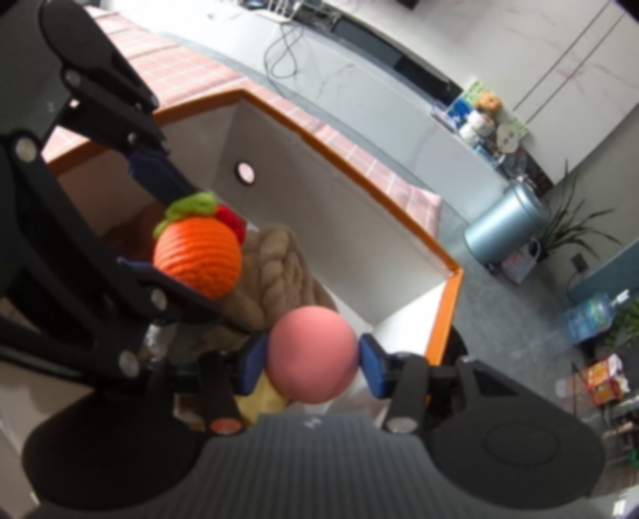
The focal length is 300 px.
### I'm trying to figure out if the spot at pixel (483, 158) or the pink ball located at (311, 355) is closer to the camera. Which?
the pink ball located at (311, 355)

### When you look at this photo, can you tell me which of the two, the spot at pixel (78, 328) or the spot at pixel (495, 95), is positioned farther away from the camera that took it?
the spot at pixel (495, 95)

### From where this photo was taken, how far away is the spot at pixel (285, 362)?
4.9 in

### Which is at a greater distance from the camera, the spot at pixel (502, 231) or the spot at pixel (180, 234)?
the spot at pixel (502, 231)

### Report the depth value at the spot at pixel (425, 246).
8.0 in

